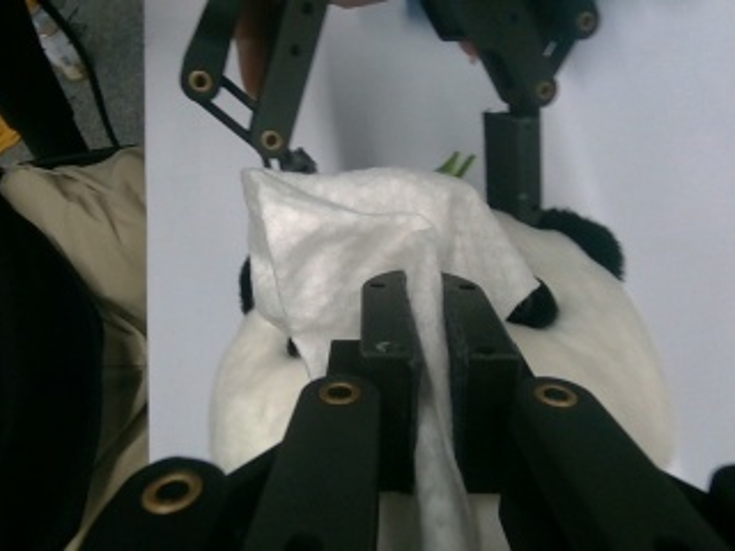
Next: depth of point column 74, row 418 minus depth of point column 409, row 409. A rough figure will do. 23 cm
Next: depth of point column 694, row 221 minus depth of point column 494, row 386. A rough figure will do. 17 cm
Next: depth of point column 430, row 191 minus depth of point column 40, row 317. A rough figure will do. -19 cm
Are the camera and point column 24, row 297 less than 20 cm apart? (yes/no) no
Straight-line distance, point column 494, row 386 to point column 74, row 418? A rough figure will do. 31 cm
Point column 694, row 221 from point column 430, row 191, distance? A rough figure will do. 20 cm
